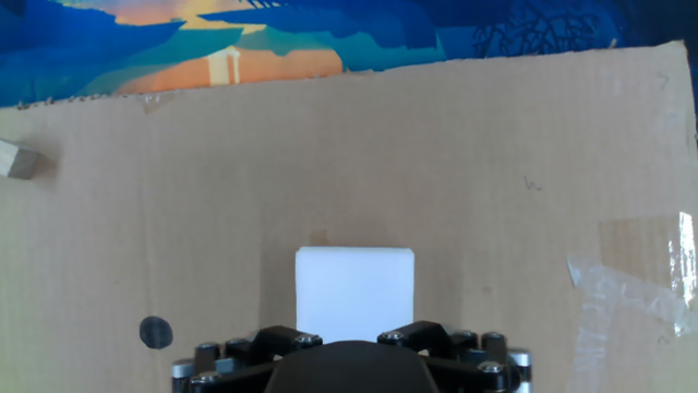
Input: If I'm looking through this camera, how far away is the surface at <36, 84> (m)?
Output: 0.332 metres.
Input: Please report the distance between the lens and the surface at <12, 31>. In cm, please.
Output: Somewhere near 33.4 centimetres.
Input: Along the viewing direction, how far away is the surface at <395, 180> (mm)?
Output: About 320 millimetres.
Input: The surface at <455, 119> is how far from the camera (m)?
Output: Somewhere near 0.318 metres.
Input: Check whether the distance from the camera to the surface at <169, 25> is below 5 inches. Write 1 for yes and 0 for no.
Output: 0
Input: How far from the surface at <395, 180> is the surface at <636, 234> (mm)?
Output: Estimated: 155 millimetres.
